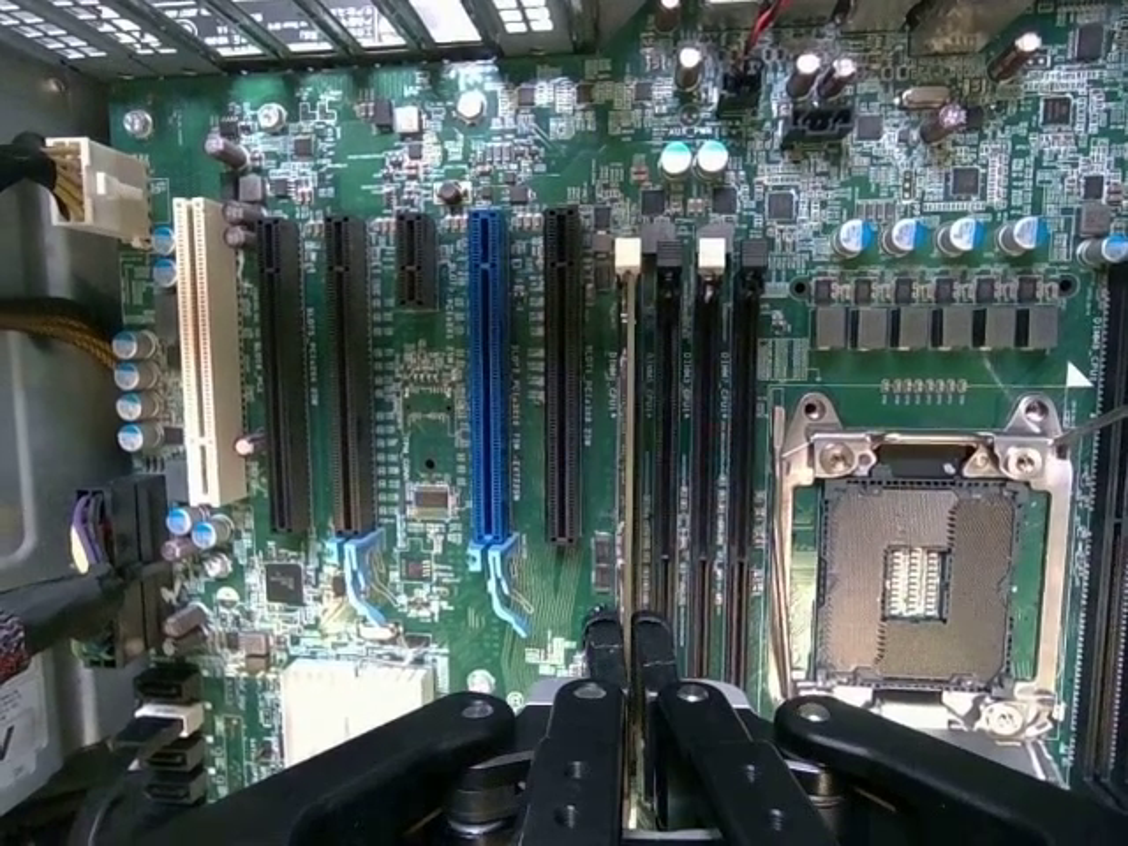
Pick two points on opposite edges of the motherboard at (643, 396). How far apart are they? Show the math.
Actual span ≈ 27.1 cm
Edge pixels: (120, 405), (1100, 389)
Apparent span = √((1100 - 120)² + (405 - 389)²) = 980 px
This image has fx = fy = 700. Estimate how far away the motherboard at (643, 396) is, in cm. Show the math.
Distance = focal length × actual span / apparent span = 700 × 27.1 / 980 = 19.4 cm
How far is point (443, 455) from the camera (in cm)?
20.1
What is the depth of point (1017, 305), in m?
0.174
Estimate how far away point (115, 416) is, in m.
0.210
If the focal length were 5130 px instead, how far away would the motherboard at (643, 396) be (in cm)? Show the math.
Distance = focal length × actual span / apparent span = 5130 × 27.1 / 980 = 141.9 cm
